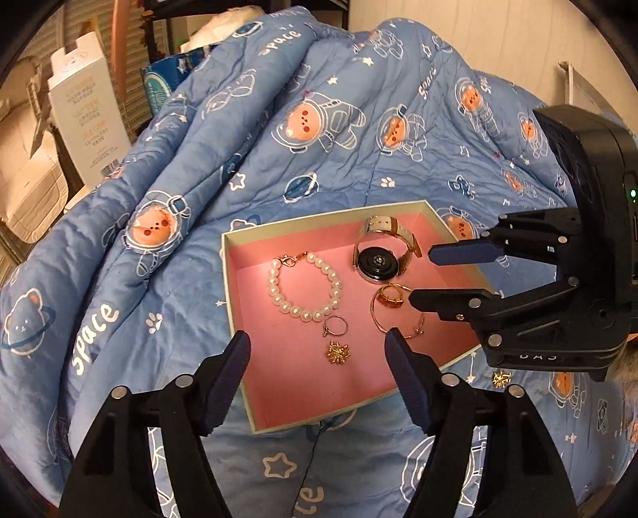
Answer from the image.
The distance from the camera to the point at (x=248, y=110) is 21.9cm.
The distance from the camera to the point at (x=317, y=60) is 26.3cm.
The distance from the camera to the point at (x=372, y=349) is 18.5cm.
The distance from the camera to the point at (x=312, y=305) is 20.6cm.
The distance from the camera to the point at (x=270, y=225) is 19.6cm.
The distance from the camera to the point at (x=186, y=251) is 22.3cm.
